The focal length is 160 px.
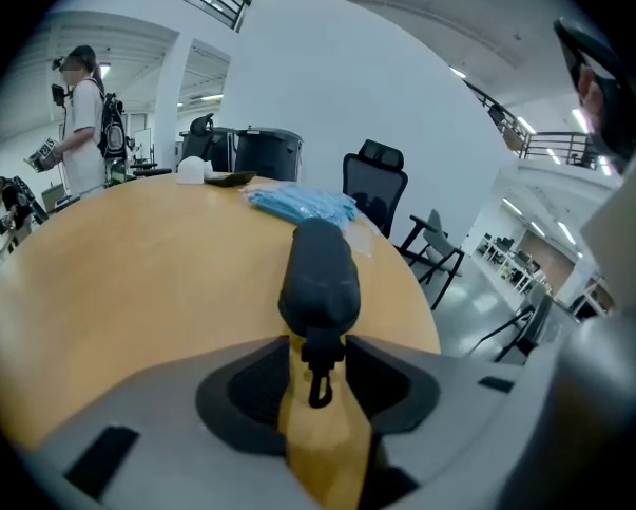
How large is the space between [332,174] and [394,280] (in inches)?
74.35

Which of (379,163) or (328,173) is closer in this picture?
(379,163)

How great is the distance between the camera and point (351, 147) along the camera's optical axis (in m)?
1.616

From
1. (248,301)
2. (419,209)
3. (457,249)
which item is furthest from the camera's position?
(419,209)

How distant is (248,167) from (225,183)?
1.125m

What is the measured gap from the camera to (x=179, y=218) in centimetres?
21.5

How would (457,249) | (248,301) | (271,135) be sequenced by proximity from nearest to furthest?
(248,301)
(457,249)
(271,135)

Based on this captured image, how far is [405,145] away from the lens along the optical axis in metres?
1.481

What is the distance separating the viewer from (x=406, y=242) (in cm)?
98.3

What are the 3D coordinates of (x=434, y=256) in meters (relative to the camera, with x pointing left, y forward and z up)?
(-1.028, 1.224, -0.005)

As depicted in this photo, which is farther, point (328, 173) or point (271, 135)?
point (328, 173)

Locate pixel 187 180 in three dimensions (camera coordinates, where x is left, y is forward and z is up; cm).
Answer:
(39.2, 37.6, 22.6)

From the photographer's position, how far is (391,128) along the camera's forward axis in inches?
55.93

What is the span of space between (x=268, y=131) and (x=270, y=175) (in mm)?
375

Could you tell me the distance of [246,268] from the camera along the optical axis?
0.528 feet

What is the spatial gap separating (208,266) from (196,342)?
8.5 centimetres

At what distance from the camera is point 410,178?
5.441ft

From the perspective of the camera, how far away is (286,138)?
3.834ft

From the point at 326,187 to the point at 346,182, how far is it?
885 mm

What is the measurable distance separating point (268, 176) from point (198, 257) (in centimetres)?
137.6

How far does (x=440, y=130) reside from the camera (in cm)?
128.5

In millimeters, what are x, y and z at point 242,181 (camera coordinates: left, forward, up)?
(233, 440, 228)

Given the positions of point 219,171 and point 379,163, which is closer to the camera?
point 379,163
